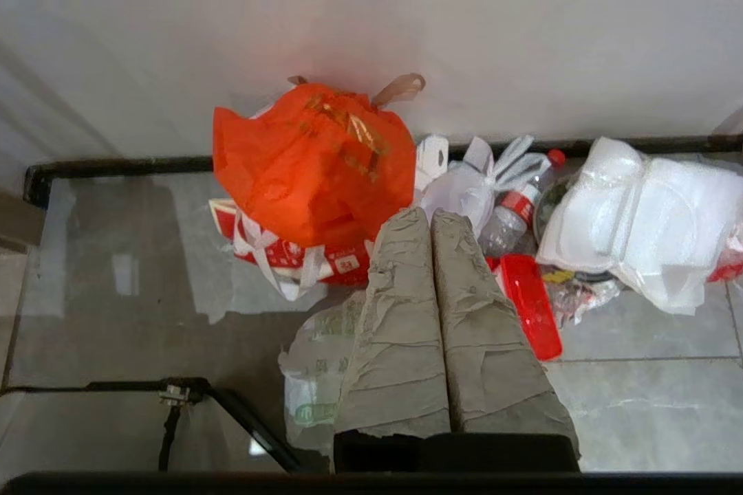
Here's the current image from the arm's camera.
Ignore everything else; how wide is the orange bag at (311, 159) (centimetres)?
The real-world width of the orange bag at (311, 159) is close to 23.9 cm.

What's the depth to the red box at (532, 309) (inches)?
From the lens, the red box at (532, 309) is about 26.6 in away.

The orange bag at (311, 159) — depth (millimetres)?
In this image, the depth of the orange bag at (311, 159) is roughly 500 mm.

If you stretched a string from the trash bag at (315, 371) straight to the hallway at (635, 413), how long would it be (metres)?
The estimated distance from the hallway at (635, 413) to the trash bag at (315, 371) is 0.501 m.

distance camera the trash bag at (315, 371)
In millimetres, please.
The distance between the lens and the trash bag at (315, 371) is 565 mm.

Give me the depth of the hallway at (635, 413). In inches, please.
From the lens, the hallway at (635, 413) is about 27.0 in away.

